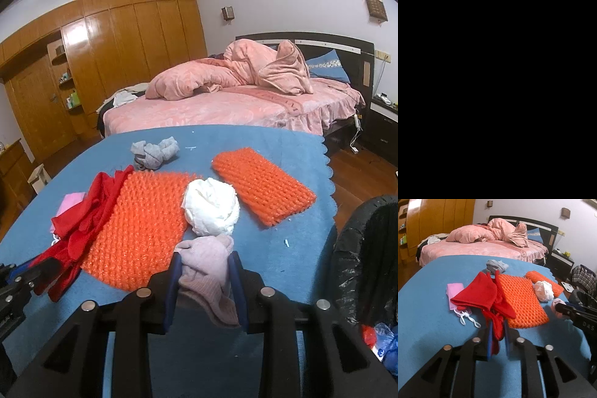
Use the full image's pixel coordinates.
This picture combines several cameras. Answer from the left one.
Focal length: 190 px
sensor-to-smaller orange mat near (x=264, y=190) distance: 182 millimeters
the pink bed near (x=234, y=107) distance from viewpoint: 660 millimeters
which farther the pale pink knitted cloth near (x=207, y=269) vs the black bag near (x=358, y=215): the black bag
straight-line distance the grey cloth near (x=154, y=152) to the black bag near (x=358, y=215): 270 millimeters
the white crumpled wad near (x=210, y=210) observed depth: 153 millimeters
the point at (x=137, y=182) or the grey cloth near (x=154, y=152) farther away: the grey cloth near (x=154, y=152)
